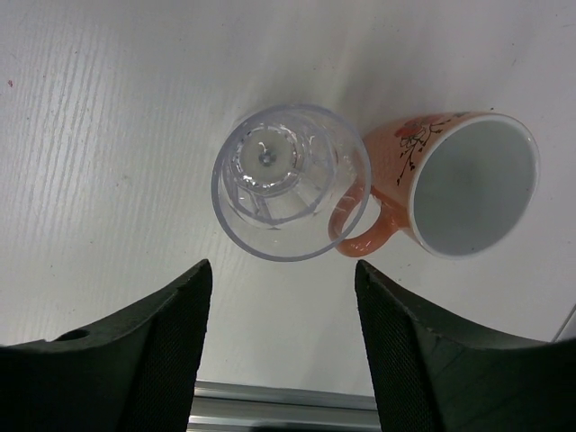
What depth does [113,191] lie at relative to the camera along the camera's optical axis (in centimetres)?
24.4

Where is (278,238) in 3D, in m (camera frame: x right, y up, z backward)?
(-0.006, -0.017, -0.284)

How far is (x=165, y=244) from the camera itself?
0.265 m

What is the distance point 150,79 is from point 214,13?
5.8 cm

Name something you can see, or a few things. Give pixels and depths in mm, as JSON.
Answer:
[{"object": "flowered orange mug", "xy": [468, 184], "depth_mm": 234}]

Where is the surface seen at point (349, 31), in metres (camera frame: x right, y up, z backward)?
(0.044, 0.128, -0.241)

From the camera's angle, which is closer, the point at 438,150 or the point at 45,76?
the point at 45,76

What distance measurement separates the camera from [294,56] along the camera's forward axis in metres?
0.239

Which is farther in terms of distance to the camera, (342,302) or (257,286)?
(342,302)

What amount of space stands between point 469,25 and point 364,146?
120 millimetres

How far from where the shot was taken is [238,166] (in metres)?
0.257

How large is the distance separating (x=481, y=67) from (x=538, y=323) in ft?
0.978

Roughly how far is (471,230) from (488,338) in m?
0.166

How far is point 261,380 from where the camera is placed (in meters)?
0.332

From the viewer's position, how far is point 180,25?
21.9cm

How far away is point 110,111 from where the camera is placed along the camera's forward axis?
226mm

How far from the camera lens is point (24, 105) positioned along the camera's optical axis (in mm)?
215

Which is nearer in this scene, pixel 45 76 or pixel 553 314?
pixel 45 76
